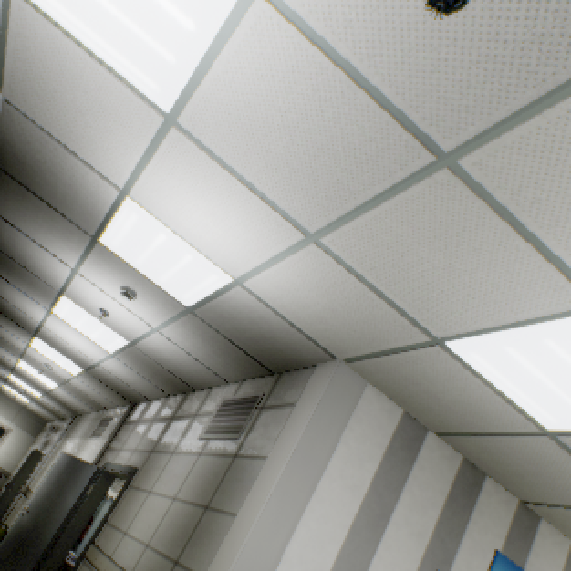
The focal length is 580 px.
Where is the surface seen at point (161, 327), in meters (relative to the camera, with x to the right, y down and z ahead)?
(-1.28, 0.44, 5.78)

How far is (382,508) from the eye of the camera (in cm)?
435

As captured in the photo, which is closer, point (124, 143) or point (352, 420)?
point (124, 143)

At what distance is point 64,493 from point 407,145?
7.80 meters

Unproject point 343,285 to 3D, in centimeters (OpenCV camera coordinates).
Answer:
(32, 2, 361)

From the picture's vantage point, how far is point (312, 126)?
8.86 feet

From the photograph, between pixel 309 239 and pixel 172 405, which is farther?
pixel 172 405

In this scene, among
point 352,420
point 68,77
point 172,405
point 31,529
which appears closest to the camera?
point 68,77

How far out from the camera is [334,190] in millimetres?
2971

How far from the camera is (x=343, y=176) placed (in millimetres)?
2862

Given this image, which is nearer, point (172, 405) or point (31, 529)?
point (172, 405)

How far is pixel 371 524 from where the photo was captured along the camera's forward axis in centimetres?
427

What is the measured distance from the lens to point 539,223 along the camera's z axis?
2.59 meters

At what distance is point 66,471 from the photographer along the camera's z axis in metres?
8.65

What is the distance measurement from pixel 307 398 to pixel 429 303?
56.5 inches

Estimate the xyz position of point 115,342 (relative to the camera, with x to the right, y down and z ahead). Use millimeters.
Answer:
(-2116, 710, 6949)

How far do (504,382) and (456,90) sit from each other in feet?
6.59

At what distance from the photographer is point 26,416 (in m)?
19.2

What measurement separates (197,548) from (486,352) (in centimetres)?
251

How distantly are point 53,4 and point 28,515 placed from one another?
8.09 meters

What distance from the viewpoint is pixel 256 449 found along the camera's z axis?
459 centimetres

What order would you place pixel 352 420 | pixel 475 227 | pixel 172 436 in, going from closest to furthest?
pixel 475 227 → pixel 352 420 → pixel 172 436

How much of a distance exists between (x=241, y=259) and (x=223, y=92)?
4.47 feet
